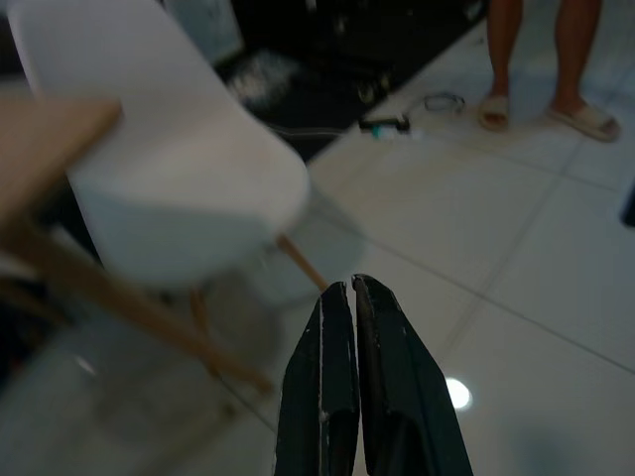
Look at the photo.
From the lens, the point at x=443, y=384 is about 74 mm away.
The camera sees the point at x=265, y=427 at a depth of 925 mm.
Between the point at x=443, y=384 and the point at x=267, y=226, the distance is 794 mm.
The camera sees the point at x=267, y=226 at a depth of 856 mm.
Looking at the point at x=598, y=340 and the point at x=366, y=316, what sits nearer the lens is the point at x=366, y=316.
